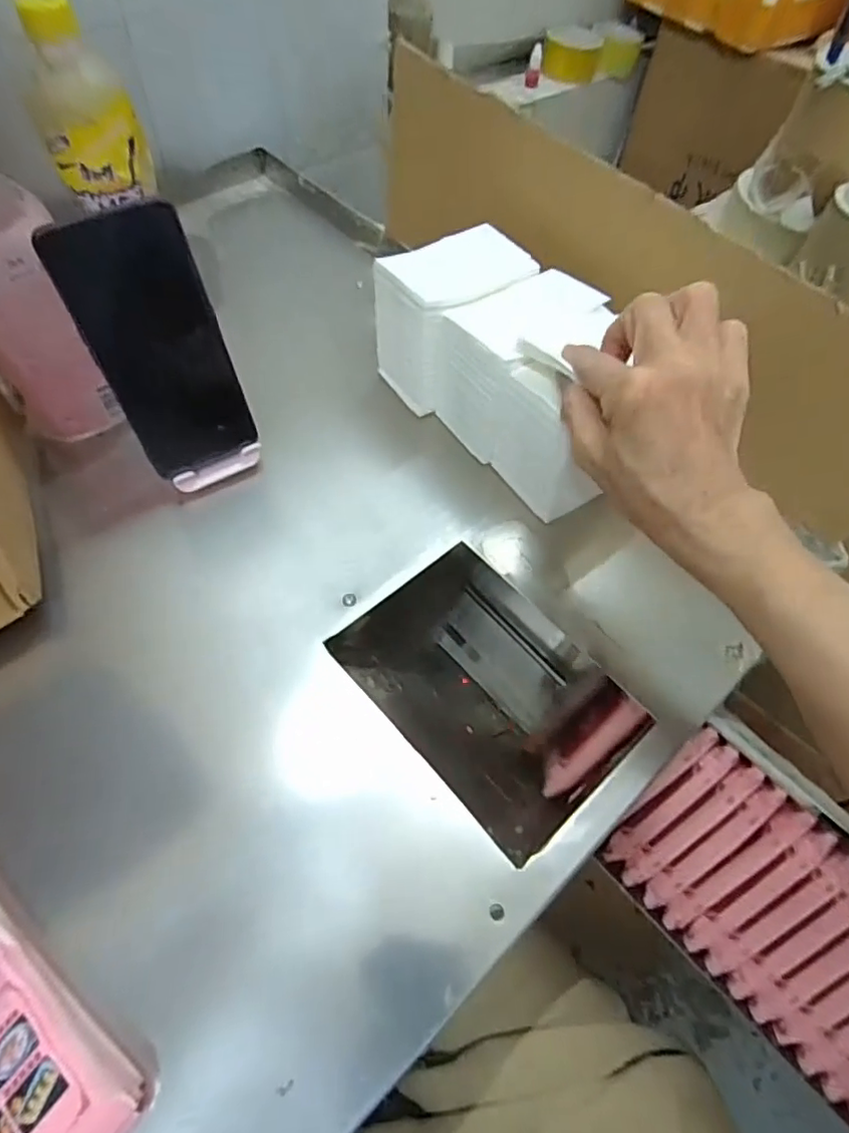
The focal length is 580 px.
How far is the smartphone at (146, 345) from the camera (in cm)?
37.3
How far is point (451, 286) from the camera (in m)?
0.429
